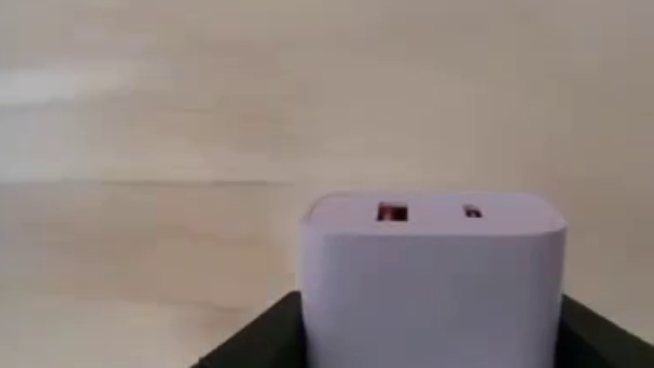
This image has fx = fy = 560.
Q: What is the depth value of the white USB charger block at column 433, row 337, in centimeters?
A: about 8.3 centimeters
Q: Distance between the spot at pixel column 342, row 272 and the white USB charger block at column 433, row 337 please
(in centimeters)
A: about 1.7 centimeters
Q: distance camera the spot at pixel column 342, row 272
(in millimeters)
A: about 84 millimeters
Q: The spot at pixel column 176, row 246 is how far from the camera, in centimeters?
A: about 21.0 centimeters
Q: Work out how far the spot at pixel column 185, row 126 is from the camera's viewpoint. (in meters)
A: about 0.201 meters
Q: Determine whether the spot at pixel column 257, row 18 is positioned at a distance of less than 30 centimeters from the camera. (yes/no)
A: yes
